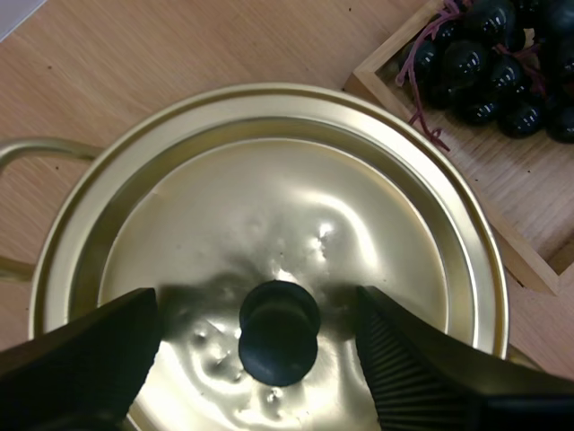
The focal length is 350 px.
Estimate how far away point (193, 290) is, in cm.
12.5
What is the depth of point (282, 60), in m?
0.197
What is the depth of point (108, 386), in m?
0.086
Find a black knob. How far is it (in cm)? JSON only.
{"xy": [279, 331], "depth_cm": 9.7}
